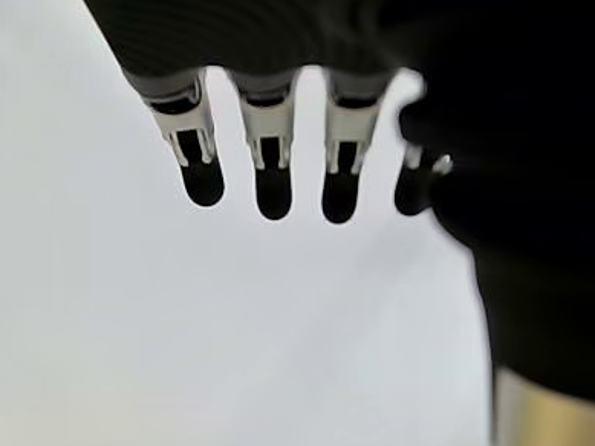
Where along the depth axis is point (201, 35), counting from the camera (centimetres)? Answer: The depth is 7.7cm.
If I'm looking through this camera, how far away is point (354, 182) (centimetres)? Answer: 16.0cm.
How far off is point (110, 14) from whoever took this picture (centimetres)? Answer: About 7.9cm.
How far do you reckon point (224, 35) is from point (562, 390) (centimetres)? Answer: ~7.3cm
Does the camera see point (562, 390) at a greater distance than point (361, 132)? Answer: no
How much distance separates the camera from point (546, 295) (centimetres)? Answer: Estimated at 5.8cm.
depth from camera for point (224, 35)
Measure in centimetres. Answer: Maybe 7.6cm.
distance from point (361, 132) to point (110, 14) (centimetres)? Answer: My estimate is 6.0cm.
